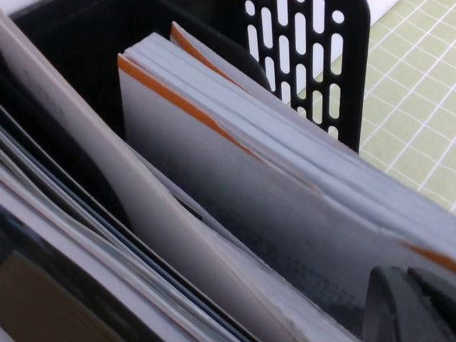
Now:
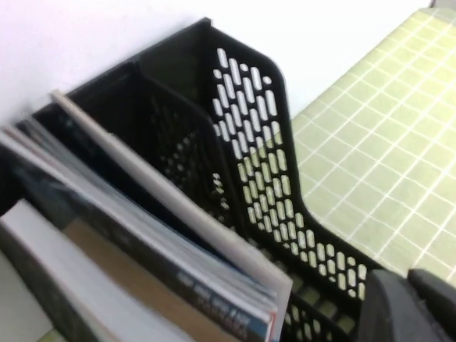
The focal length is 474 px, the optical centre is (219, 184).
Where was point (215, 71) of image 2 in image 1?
[247, 3]
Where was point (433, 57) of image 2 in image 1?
[455, 25]
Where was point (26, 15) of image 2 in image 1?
out of view
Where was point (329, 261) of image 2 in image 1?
hidden
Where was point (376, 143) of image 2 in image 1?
[403, 122]
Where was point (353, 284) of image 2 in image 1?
hidden
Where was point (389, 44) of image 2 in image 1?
[405, 7]
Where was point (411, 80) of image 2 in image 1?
[434, 49]
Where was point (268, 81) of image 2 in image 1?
[339, 18]
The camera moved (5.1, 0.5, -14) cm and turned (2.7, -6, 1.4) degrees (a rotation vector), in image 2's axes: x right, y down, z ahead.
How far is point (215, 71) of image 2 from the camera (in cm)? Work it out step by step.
Match in image 1: (247, 3)
Lens distortion: small
With the camera's turn undone = (247, 3) rotated by (-2.7, 6, -1.4) degrees = (292, 25)
Shift in x = 292 − 215 = 77 px
Pixels from centre = 292 − 219 = 73 px
Depth = (focal length × move right − pixels from centre × move ahead) ÷ shift = (474 × 5.1 − 73 × (-14)) ÷ 77 = (2417.4 − (-1022)) ÷ 77 = 3439.4 ÷ 77 = 44.7 cm
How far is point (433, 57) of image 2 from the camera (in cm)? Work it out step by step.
Match in image 1: (455, 25)
Lens distortion: small
With the camera's turn undone = (455, 25) rotated by (-2.7, 6, -1.4) degrees = (512, 34)
Shift in x = 512 − 433 = 79 px
Pixels from centre = 512 − 219 = 293 px
Depth = (focal length × move right − pixels from centre × move ahead) ÷ shift = (474 × 5.1 − 293 × (-14)) ÷ 79 = (2417.4 − (-4102)) ÷ 79 = 6519.4 ÷ 79 = 82.5 cm
